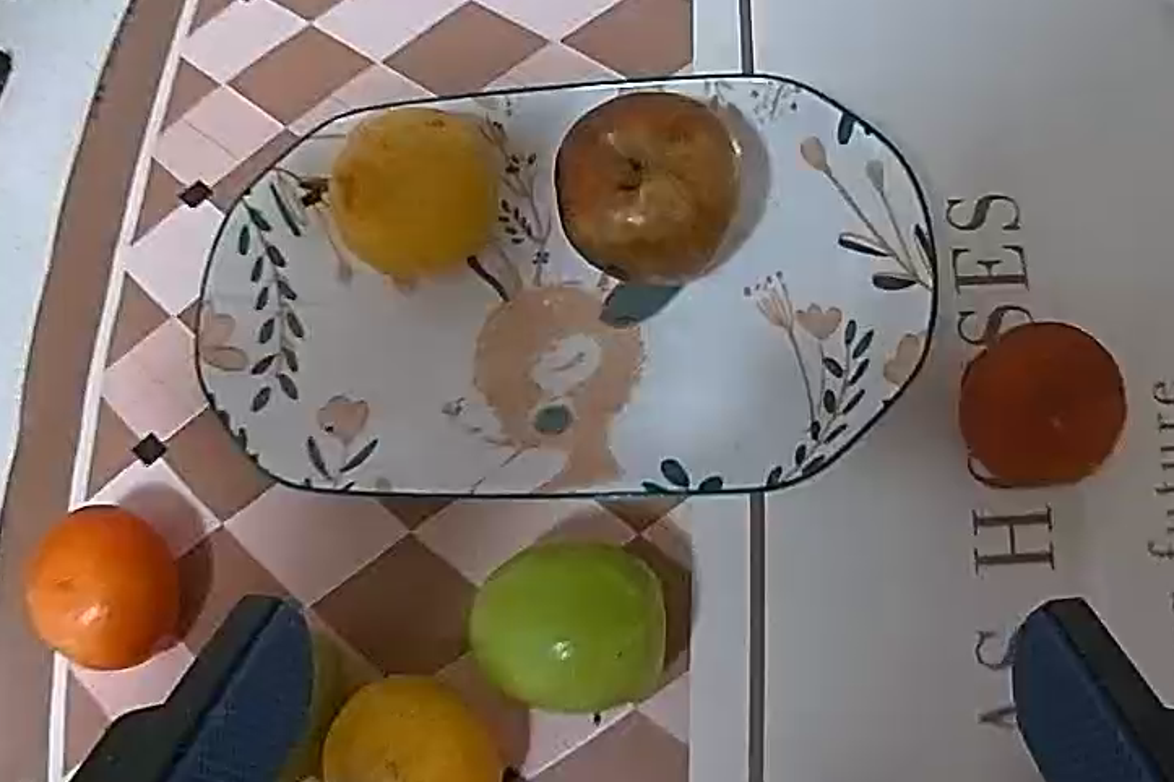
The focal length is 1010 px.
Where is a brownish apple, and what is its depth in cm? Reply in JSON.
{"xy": [647, 184], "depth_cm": 32.2}
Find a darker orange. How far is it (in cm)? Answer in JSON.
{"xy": [1041, 404], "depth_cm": 29.2}
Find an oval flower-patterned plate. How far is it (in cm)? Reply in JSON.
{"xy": [749, 362], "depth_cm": 35.4}
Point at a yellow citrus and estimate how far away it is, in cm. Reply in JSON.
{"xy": [414, 190], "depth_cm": 33.7}
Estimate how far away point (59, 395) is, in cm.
40.3
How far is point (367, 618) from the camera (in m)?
0.350
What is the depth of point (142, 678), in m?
0.352
